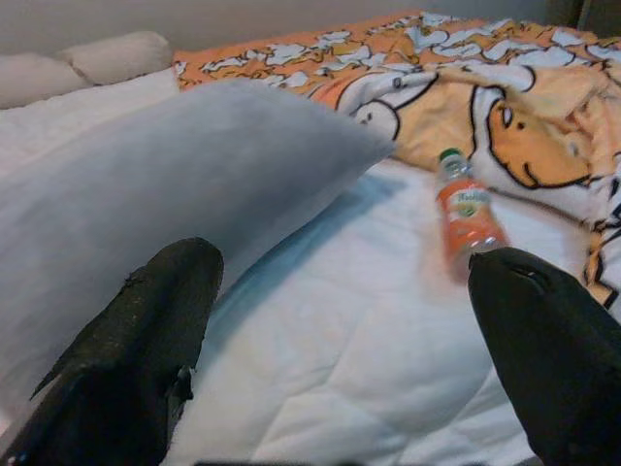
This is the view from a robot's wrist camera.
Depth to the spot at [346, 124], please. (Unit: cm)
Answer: 42.1 cm
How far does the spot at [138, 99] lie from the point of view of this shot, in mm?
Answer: 928 mm
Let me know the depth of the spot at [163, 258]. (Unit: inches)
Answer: 3.3 in
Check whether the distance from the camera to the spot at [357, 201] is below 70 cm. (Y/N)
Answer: Y
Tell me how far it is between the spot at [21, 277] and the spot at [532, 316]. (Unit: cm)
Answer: 28.6 cm
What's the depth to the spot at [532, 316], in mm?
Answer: 74 mm
